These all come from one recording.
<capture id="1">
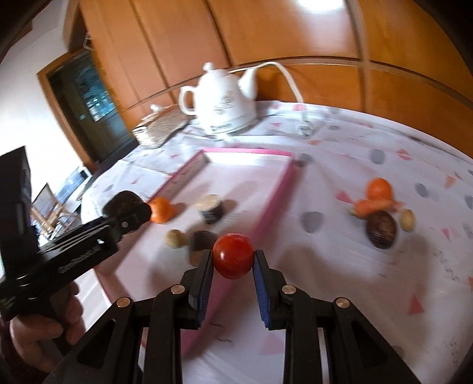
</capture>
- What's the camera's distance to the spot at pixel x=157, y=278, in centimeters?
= 19.9
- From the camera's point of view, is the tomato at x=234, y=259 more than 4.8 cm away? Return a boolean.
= True
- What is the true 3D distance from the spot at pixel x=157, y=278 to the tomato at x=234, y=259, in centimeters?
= 14.1
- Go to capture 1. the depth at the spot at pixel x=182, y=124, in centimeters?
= 60.3
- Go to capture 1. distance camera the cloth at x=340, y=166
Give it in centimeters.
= 24.1
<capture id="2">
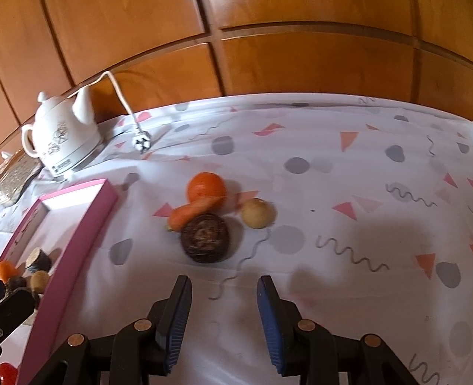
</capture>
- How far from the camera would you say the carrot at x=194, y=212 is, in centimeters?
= 19.6
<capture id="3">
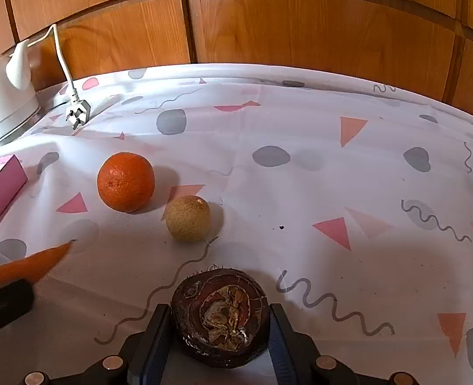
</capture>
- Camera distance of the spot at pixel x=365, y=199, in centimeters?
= 17.9
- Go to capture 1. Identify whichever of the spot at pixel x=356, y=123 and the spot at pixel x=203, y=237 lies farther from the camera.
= spot at pixel x=356, y=123
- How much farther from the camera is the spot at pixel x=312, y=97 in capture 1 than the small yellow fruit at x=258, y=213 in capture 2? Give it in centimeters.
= 17.8
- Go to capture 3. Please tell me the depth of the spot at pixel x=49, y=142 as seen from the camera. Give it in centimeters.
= 24.7
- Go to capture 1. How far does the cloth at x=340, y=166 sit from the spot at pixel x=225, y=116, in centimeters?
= 27.4
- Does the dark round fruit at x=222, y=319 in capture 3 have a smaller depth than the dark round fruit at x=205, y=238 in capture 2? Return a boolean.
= True
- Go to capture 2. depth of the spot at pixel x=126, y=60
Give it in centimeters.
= 39.0
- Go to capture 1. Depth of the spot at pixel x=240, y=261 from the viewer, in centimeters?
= 10.9
